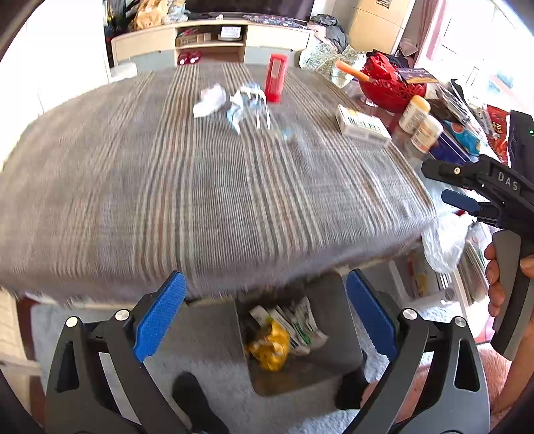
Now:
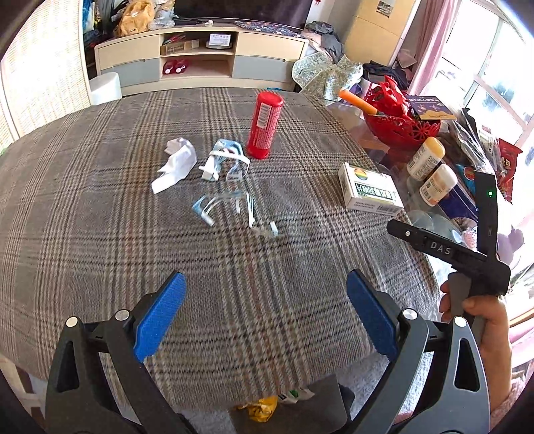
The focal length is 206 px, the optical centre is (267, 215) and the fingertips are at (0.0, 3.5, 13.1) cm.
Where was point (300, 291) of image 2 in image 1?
[307, 173]
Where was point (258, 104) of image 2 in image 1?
[271, 61]
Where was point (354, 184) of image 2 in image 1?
[347, 117]
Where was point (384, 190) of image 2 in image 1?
[374, 125]
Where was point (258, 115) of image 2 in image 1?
[271, 69]
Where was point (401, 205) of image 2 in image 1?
[388, 137]
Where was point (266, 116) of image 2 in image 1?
[277, 69]
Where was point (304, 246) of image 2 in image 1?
[309, 148]
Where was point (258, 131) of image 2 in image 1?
[271, 80]
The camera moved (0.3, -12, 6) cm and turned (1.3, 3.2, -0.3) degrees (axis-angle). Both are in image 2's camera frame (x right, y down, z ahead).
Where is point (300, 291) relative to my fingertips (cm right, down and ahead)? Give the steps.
Match in image 1: (307, 173)
Lens distortion: small
With the camera's turn undone = (307, 173) rotated by (-1.3, -3.2, 0.3) degrees = (295, 178)
Shift in y = 178 - 291 = -113 px
Pixels from centre = 178 - 215 = -37 px
Depth = (focal length * move down - pixels from centre * move ahead) / shift = (206 * (-12) - (-37) * 6) / (-113) = (-2472 - (-222)) / (-113) = -2250 / (-113) = 19.9 cm
Right of the camera ≈ 3.3 cm
Down from the camera ≈ 7.8 cm
From the fingertips = (right, down, depth) - fingertips = (3.3, 7.8, 19.9) - (0.0, 3.5, 13.1) = (3.3, 4.3, 6.8) cm
Between the fingers? no
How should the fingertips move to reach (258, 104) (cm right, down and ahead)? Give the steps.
Match in image 1: (271, 61)
Lens distortion: too large to triangulate
Depth ≈ 21.8 cm
Right of the camera ≈ -1.1 cm
Down from the camera ≈ -13.1 cm
From the fingertips = (right, down, depth) - fingertips = (-1.1, -13.1, 21.8) - (0.0, 3.5, 13.1) = (-1.1, -16.6, 8.7) cm
Between the fingers? no
